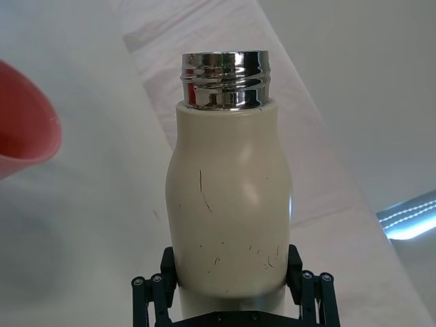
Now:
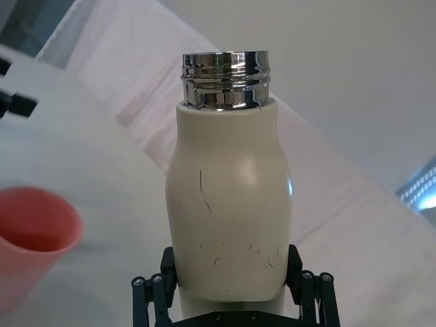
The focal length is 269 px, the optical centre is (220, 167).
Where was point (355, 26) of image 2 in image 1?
[405, 38]
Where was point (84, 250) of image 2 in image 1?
[50, 167]
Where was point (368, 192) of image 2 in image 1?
[355, 207]
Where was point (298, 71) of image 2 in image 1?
[329, 62]
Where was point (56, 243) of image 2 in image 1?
[21, 148]
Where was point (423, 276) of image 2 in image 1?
[372, 300]
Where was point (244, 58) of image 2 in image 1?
moved
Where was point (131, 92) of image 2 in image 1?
[148, 16]
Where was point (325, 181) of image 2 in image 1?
[319, 183]
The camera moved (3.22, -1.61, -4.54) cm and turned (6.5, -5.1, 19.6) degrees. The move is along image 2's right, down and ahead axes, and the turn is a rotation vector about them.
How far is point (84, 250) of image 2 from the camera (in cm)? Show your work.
Same point in image 1: (50, 167)
Lens distortion: small
Corrected for the turn = (50, 167) rotated by (-6.5, 5.1, -19.6) degrees = (93, 248)
Shift in x = 93 - 84 = 9 px, too small to triangulate
Depth ~ 31.1 cm
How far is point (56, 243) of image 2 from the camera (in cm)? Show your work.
Same point in image 1: (21, 148)
Lens distortion: small
Corrected for the turn = (21, 148) rotated by (-6.5, 5.1, -19.6) degrees = (63, 239)
Shift in x = 63 - 56 = 7 px, too small to triangulate
Depth ~ 22.9 cm
